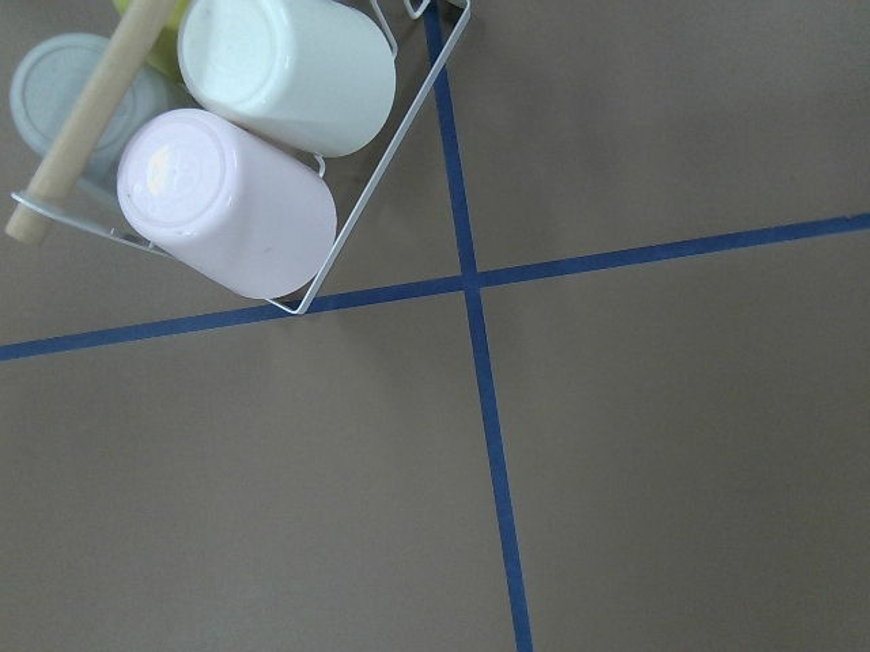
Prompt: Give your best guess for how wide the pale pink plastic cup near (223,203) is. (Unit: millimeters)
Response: 62

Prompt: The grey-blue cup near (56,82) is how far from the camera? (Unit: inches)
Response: 10.3

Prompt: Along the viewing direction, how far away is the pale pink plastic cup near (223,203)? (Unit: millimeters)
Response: 250

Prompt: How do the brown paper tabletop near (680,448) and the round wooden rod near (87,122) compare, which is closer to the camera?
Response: round wooden rod

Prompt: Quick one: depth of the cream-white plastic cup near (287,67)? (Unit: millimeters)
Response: 256

